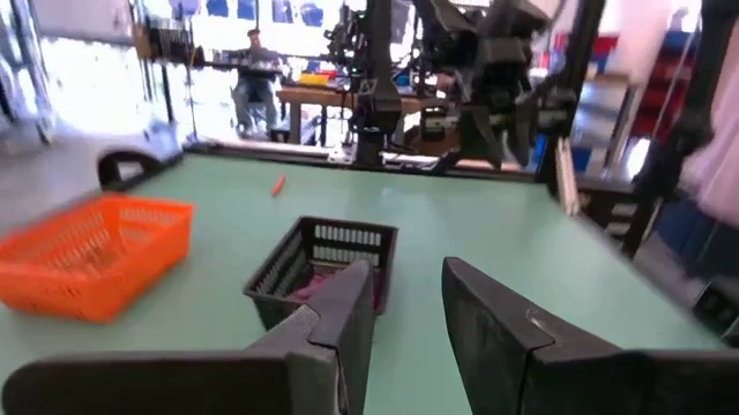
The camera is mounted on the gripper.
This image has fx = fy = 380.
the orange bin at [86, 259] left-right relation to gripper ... left
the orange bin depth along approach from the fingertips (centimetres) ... 26
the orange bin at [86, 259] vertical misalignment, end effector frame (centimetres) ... down: 13
